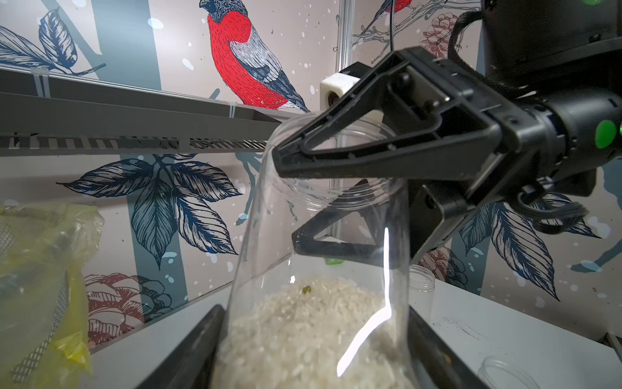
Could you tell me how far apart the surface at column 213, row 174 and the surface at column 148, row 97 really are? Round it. approximately 21 cm
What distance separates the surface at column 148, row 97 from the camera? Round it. approximately 38 cm
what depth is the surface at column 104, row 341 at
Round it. approximately 42 cm
